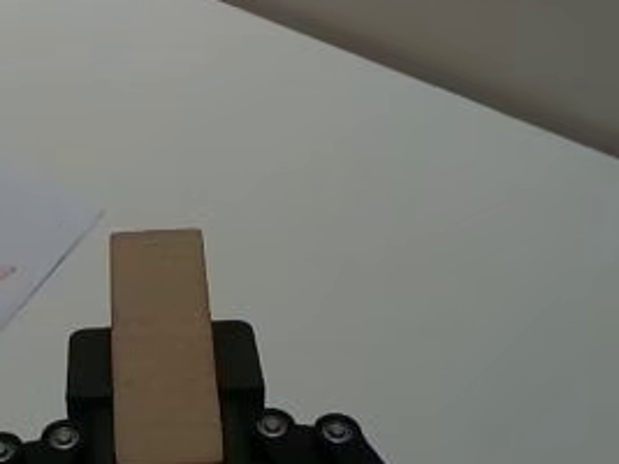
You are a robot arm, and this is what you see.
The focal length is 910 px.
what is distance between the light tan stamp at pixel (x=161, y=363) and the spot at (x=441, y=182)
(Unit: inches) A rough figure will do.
9 inches

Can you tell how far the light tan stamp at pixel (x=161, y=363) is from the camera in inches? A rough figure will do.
6 inches

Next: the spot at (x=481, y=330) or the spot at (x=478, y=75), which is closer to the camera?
the spot at (x=481, y=330)

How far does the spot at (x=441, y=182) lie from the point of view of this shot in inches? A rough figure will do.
14 inches

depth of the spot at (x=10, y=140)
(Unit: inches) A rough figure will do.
13 inches

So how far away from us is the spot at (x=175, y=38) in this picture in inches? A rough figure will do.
14 inches

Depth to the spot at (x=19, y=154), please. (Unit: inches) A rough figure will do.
13 inches

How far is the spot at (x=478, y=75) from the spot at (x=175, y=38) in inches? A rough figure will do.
5 inches

